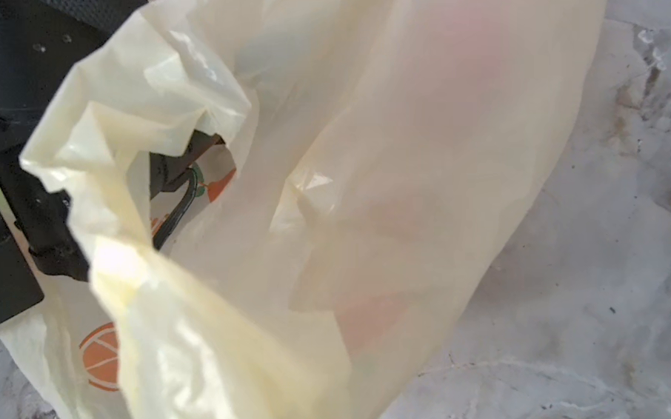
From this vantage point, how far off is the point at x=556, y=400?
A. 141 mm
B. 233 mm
B.
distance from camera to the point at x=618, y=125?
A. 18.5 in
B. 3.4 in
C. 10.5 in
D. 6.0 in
C.
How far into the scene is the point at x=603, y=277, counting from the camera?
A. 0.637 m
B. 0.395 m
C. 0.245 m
C.
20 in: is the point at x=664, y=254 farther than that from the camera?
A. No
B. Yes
A.
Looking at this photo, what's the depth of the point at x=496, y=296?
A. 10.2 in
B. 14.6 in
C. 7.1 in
A.
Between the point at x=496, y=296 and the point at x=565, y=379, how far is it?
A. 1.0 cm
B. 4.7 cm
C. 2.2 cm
B.
